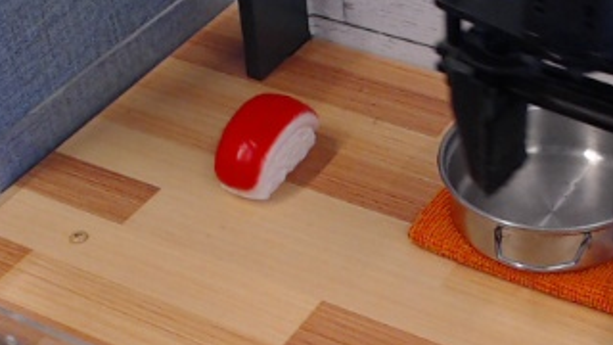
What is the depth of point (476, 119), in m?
0.378
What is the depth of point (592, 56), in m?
0.340
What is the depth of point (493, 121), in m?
0.382
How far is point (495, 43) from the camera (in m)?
0.371
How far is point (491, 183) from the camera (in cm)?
39.9
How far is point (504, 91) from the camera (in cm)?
37.7
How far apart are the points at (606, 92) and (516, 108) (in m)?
0.042
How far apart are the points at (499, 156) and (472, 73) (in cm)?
3.7
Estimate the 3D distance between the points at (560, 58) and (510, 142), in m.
0.060
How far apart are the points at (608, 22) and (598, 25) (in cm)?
0.3
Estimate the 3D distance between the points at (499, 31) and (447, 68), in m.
0.033
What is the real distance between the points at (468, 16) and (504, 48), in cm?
2.1
